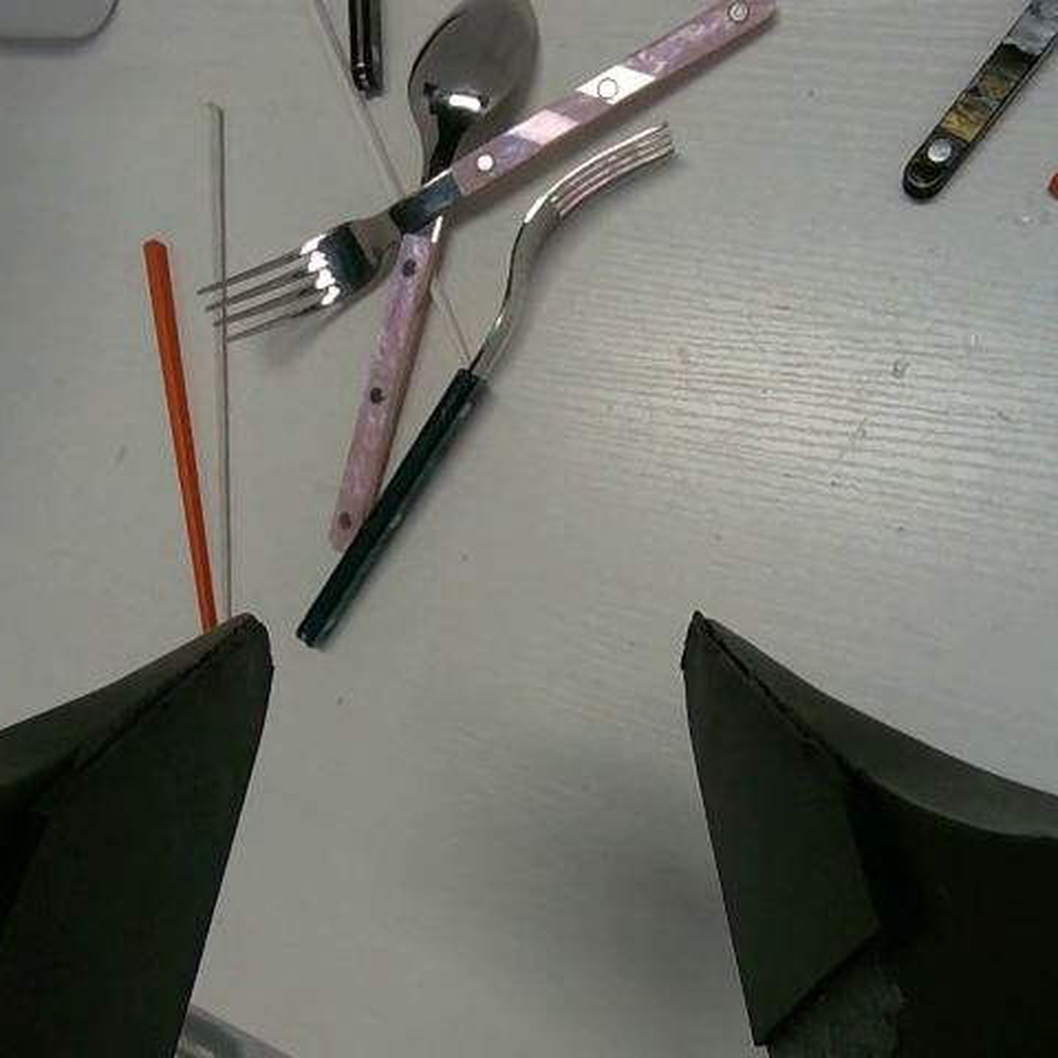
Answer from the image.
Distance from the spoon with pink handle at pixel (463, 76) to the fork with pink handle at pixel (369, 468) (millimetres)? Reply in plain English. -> The vector from the fork with pink handle at pixel (369, 468) to the spoon with pink handle at pixel (463, 76) has a length of 143 millimeters.
